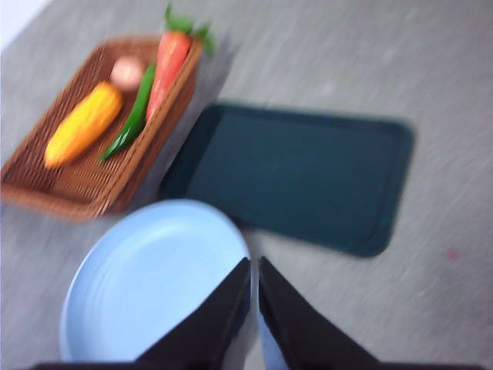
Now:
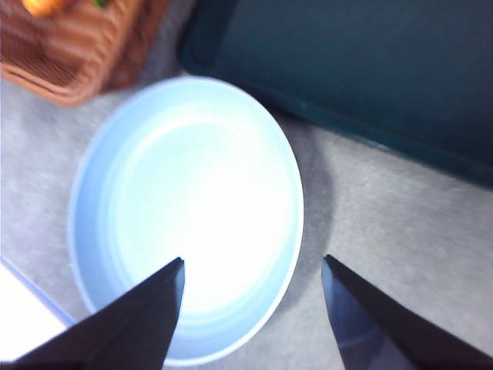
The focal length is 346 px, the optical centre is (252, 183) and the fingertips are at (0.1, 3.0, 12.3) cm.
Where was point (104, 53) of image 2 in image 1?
[109, 188]
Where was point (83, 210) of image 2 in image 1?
[78, 300]
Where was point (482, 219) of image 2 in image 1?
[358, 275]
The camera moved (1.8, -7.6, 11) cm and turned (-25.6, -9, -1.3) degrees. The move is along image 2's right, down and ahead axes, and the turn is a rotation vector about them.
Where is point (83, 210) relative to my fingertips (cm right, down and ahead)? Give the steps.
Match in image 1: (78, 300)
Lens distortion: small
Corrected for the turn = (78, 300) rotated by (25.6, 9, 1.3) degrees = (147, 136)
Shift in y = 136 - 210 = -74 px
Pixels from centre = 136 - 183 = -47 px
Depth = (focal length * move down - pixels from centre * move ahead) / shift = (346 * (-7.6) - (-47) * 11) / (-74) = (-2629.6 - (-517)) / (-74) = -2112.6 / (-74) = 28.5 cm
Right of the camera = (x - centre x) * depth / focal length = (83 - 252) * 28.5 / 346 = -13.9 cm
Down from the camera = (y - centre y) * depth / focal length = (210 - 183) * 28.5 / 346 = 2.2 cm
Offset = (right, down, depth) - fingertips = (-13.9, 2.2, 28.5) - (0.1, 3.0, 12.3) = (-14.0, -0.8, 16.2) cm
Would closing now pinch that exact spot? no
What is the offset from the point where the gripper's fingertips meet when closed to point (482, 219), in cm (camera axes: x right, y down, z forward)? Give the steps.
Match in image 1: (358, 275)
Lens distortion: small
Corrected for the turn = (358, 275) rotated by (25.6, 9, 1.3) degrees = (419, 121)
Shift in y = 121 - 219 = -98 px
Pixels from centre = 121 - 183 = -62 px
Depth = (focal length * move down - pixels from centre * move ahead) / shift = (346 * (-7.6) - (-62) * 11) / (-98) = (-2629.6 - (-682)) / (-98) = -1947.6 / (-98) = 19.9 cm
Right of the camera = (x - centre x) * depth / focal length = (482 - 252) * 19.9 / 346 = 13.2 cm
Down from the camera = (y - centre y) * depth / focal length = (219 - 183) * 19.9 / 346 = 2.1 cm
Offset = (right, down, depth) - fingertips = (13.2, 2.1, 19.9) - (0.1, 3.0, 12.3) = (13.1, -0.9, 7.6) cm
Would closing now pinch that exact spot? no
